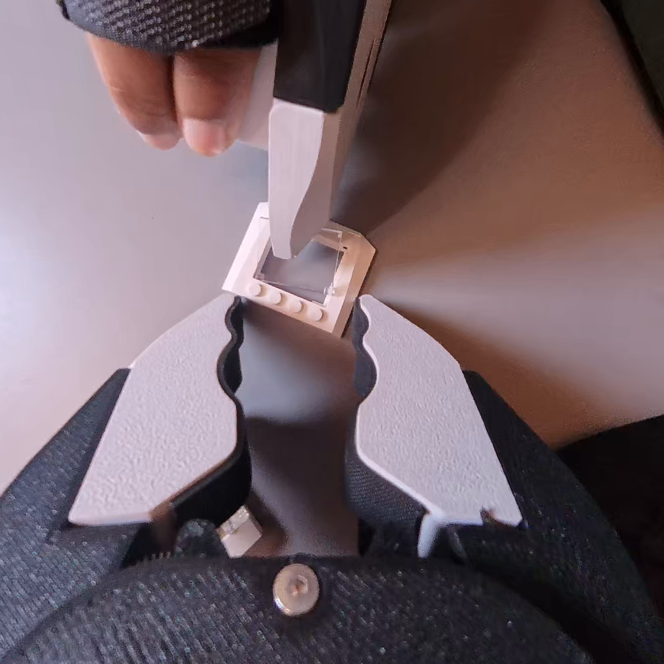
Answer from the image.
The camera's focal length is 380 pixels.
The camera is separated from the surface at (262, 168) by 15 cm.
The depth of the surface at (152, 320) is 14 cm.
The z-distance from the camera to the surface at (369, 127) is 15 cm.
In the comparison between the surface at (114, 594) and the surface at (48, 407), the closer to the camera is the surface at (114, 594).
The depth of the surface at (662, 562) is 13 cm.
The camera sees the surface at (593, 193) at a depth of 16 cm.
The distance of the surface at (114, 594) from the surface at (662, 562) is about 16 cm.
